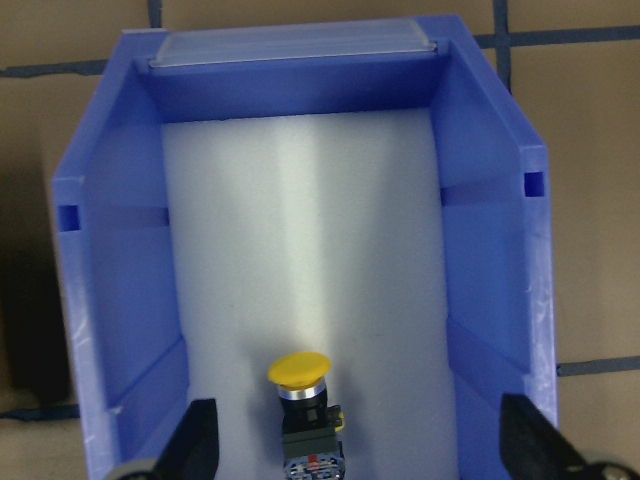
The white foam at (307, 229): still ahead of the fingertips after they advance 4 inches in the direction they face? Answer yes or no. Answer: yes
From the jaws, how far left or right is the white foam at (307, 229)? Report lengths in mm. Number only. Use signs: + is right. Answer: -22
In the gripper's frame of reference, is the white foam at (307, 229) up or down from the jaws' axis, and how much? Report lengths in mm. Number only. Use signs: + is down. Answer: -49
